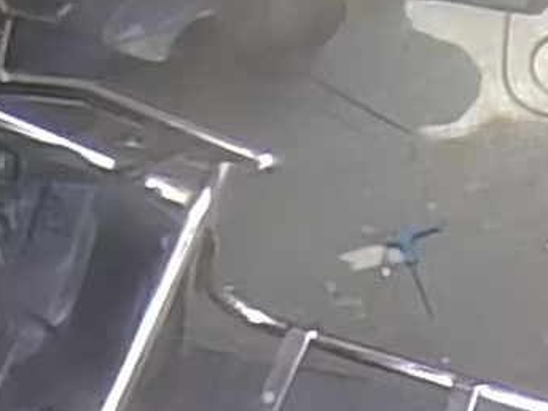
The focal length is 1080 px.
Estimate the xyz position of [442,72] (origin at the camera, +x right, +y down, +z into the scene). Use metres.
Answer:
(0.246, -0.195, 1.572)

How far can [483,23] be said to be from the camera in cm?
157.7

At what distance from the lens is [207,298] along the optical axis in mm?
1088

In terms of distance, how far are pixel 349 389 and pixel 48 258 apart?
505mm

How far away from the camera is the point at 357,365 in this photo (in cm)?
110.6

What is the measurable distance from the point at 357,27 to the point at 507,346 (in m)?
0.528

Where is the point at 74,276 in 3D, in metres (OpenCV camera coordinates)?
(-0.118, 0.042, 0.693)

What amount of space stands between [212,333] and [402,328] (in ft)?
1.240

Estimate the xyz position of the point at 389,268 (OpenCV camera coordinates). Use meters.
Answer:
(0.152, 0.083, 1.429)

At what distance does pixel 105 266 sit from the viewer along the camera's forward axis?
731 mm

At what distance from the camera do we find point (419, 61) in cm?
159.0

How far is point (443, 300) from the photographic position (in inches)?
55.14

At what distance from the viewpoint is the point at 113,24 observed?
0.461m

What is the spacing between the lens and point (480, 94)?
1.540 metres

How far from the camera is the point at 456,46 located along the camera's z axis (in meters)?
1.579
